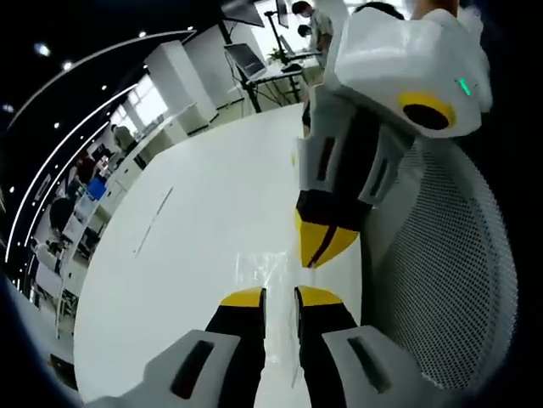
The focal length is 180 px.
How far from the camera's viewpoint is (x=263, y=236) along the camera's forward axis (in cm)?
31.4

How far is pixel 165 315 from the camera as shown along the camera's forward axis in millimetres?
260

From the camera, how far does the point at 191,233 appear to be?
0.385m

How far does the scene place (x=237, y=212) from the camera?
0.377 m

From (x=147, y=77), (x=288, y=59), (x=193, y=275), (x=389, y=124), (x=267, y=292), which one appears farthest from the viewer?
(x=147, y=77)

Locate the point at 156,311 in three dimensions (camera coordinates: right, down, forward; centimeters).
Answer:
(-25.8, 22.7, 27.0)

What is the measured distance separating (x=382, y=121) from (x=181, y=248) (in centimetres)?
42.2

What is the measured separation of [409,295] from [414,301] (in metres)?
0.012

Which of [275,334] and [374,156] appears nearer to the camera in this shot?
[374,156]

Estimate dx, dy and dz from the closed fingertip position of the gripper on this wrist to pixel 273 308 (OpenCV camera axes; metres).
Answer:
(-0.002, 0.095, 0.102)

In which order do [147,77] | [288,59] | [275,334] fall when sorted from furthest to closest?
[147,77]
[288,59]
[275,334]

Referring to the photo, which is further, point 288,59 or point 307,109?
point 288,59

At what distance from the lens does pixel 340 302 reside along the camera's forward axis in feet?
0.266

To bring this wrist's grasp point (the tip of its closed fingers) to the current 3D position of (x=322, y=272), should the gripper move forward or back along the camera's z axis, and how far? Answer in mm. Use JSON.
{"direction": "forward", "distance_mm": 114}

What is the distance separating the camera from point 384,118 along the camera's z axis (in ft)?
0.286

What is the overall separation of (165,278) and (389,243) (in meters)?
0.437

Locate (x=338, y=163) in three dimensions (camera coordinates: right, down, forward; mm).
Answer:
(39, -26, 107)

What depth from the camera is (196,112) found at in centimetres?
385.5

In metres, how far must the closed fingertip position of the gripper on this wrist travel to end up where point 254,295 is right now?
0.033

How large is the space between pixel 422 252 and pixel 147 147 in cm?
419.8

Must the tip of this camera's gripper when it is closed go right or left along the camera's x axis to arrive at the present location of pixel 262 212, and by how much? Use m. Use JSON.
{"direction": "left", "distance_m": 0.026}

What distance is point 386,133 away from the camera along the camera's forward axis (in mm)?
96

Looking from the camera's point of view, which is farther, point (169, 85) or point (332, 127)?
point (169, 85)

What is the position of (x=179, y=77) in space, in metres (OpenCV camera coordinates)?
(-2.511, -3.271, 3.257)

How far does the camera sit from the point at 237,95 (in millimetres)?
4381

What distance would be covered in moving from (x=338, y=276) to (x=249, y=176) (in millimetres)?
318

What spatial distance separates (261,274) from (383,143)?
0.244 metres
